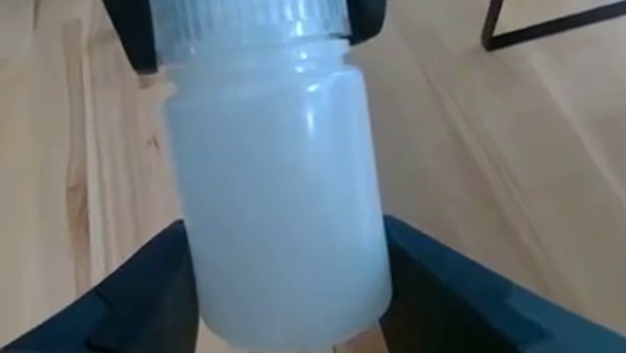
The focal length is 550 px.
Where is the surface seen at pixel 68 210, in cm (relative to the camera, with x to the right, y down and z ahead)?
(-16.4, 2.3, 34.9)

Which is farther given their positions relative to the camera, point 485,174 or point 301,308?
point 485,174

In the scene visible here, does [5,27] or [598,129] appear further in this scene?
[5,27]

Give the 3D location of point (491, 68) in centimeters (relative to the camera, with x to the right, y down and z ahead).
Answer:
(11.8, -7.3, 38.1)

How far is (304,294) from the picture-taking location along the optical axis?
8.6 cm

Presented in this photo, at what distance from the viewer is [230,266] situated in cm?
8.7

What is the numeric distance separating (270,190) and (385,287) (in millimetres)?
27

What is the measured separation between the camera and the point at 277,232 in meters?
0.08

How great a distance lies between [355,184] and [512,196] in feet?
0.89

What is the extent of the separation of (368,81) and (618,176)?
15.8 cm

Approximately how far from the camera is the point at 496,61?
0.38 metres

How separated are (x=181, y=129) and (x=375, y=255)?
0.124 feet

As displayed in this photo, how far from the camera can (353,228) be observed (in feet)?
0.29

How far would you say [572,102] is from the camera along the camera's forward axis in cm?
36.5

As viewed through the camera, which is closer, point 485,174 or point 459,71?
point 485,174

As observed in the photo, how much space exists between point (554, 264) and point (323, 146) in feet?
0.88

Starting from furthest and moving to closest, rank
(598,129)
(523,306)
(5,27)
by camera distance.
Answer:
(5,27), (598,129), (523,306)

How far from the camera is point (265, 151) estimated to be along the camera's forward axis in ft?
0.27

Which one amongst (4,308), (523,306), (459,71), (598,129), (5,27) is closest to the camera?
(523,306)

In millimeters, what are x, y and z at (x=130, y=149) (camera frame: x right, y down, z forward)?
(-128, -19, 369)

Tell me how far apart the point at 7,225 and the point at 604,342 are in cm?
36.7

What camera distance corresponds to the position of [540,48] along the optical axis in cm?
38.7

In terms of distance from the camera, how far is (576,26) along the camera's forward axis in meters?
0.39
